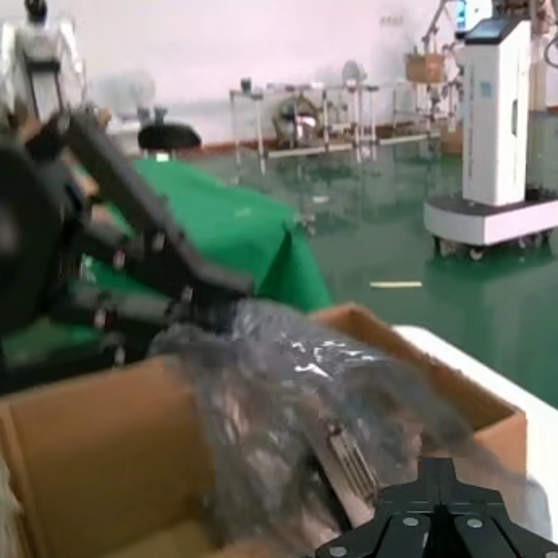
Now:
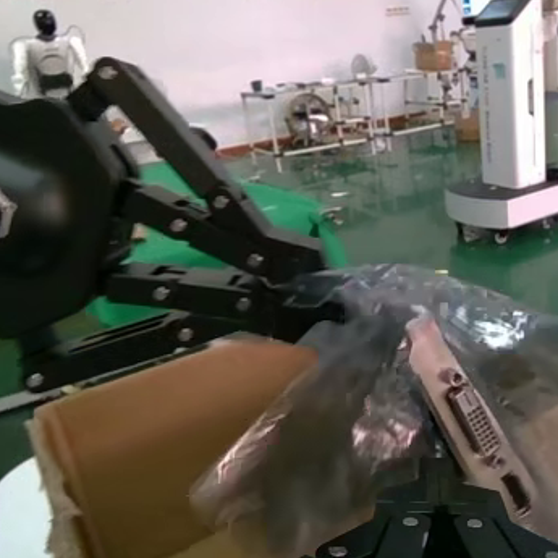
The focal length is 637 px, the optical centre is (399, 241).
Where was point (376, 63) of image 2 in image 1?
[366, 71]
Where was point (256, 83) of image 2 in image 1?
[246, 81]
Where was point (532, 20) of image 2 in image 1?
[521, 42]
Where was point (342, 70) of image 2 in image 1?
[332, 75]
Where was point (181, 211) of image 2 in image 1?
[122, 248]
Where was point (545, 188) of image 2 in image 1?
[523, 207]
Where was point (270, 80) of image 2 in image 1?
[261, 79]
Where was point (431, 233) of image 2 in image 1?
[408, 244]
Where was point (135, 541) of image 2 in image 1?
[79, 537]
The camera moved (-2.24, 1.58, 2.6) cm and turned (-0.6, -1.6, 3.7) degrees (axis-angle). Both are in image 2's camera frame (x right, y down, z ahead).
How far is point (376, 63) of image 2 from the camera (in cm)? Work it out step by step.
In image 1: (366, 71)
Lens distortion: small
Corrected for the turn = (366, 71) rotated by (0.6, 1.6, -3.7) degrees = (373, 66)
Shift in x = 373 - 376 = -3 px, too small to triangulate
Depth ≈ 598.0 cm
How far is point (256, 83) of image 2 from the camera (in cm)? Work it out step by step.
In image 1: (246, 81)
Lens distortion: small
Corrected for the turn = (246, 81) rotated by (0.6, 1.6, -3.7) degrees = (254, 85)
Shift in x = 254 - 256 = -2 px, too small to triangulate
Depth ≈ 543.1 cm
